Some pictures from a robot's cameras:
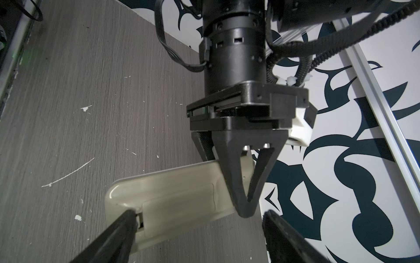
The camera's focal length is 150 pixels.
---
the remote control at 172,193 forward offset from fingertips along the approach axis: 0.7 in
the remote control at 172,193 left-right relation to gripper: Left
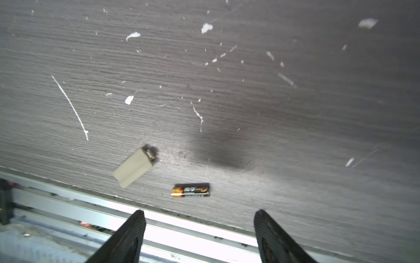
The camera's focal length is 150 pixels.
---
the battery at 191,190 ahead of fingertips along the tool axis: 2.3 in
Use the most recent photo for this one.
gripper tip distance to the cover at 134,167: 4.2 in
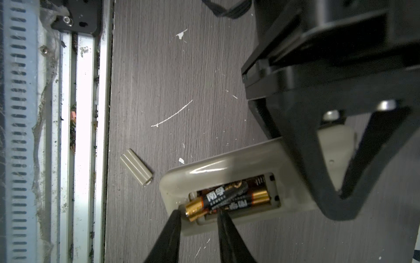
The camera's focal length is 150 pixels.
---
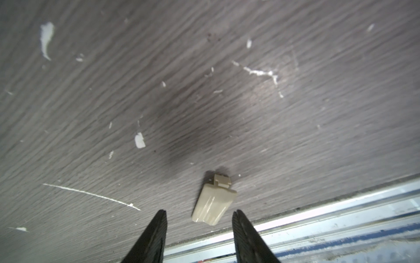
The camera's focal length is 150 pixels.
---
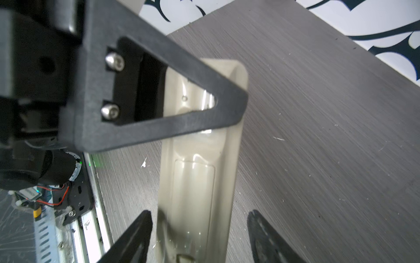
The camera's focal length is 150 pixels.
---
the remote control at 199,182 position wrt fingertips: 0.0 in to the right, 1.1 in up and 0.0 in forward
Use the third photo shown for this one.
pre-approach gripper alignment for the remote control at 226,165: 0.7 in to the right and 1.1 in up
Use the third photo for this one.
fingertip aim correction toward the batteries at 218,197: 0.5 in to the right and 0.4 in up
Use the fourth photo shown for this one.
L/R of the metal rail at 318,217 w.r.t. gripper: Right
